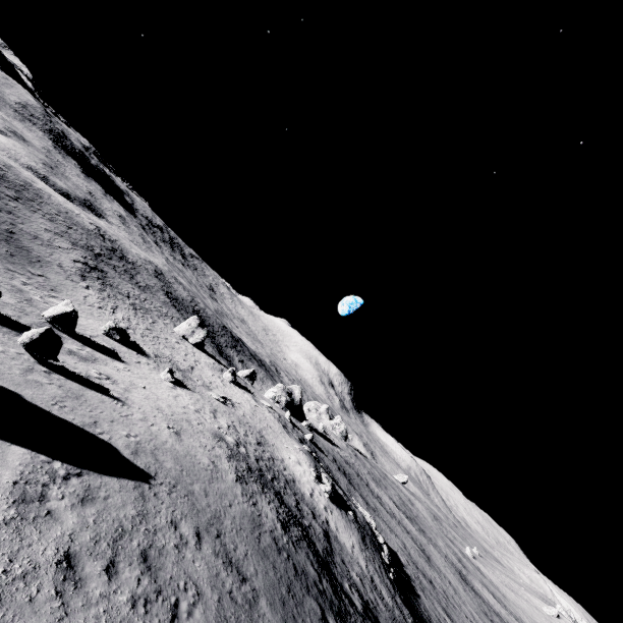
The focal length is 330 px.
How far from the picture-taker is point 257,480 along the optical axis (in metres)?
21.3

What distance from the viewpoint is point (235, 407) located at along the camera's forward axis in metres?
38.8

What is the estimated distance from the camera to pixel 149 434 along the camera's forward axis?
15.6 m

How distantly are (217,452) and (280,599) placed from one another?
9700 mm

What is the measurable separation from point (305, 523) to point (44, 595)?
61.5 ft

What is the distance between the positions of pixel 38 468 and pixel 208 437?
13.5m

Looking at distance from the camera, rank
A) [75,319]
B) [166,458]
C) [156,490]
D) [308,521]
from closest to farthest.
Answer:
1. [156,490]
2. [166,458]
3. [308,521]
4. [75,319]

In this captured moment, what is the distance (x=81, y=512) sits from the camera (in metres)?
8.57

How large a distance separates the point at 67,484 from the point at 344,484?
5150cm

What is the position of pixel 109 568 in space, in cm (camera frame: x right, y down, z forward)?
(-484, 616, 769)

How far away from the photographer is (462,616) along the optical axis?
45.4 m

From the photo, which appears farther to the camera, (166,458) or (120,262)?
(120,262)

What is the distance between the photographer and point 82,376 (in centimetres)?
1753

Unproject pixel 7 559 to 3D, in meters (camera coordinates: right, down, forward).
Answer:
(-5.97, 4.88, 6.31)

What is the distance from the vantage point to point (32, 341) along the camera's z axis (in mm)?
14816

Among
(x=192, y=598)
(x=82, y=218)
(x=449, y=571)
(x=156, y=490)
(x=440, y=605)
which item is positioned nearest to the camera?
(x=192, y=598)

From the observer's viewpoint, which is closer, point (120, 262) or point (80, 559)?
point (80, 559)

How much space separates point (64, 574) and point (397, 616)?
26.3 metres

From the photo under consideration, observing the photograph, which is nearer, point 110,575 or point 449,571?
point 110,575

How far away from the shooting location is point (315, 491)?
101 ft

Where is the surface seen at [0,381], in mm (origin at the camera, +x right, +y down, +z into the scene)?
(-11113, 2515, 11575)

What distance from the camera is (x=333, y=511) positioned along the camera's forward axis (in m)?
29.7

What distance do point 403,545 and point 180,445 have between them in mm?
52630
